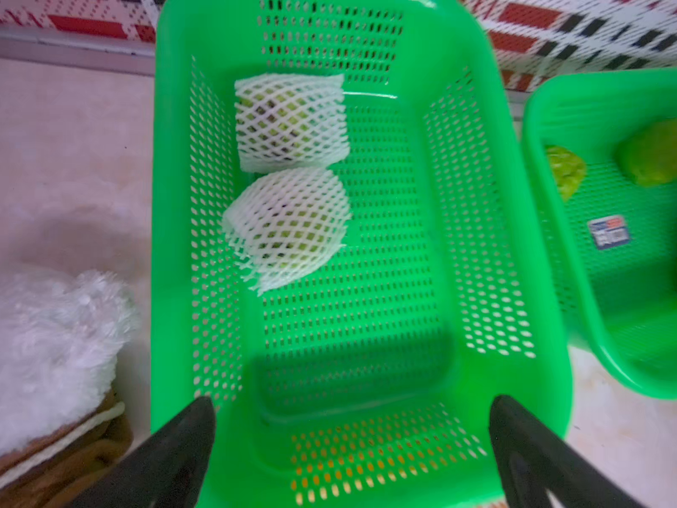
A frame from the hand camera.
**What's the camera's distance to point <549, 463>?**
approx. 66 mm

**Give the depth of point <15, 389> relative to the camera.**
approx. 167 mm

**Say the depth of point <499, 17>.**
approx. 307 mm

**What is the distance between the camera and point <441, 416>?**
approx. 241 mm

